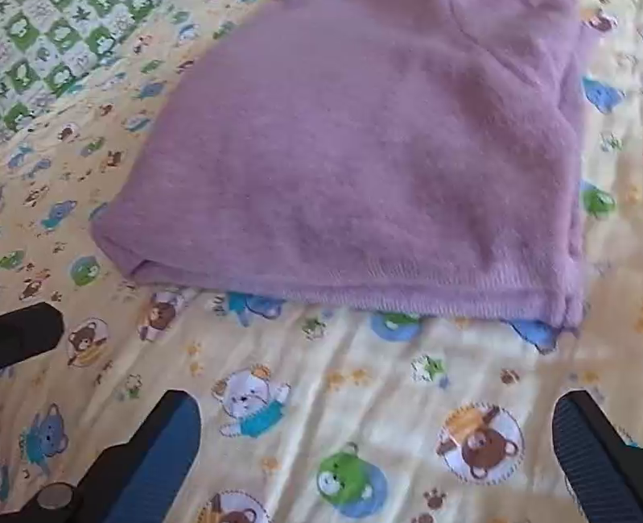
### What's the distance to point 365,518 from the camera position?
~159 mm.

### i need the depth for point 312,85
~224 mm.

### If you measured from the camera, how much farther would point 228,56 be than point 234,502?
~98 mm.

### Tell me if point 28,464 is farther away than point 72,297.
No.

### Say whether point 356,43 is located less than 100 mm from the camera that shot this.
No.

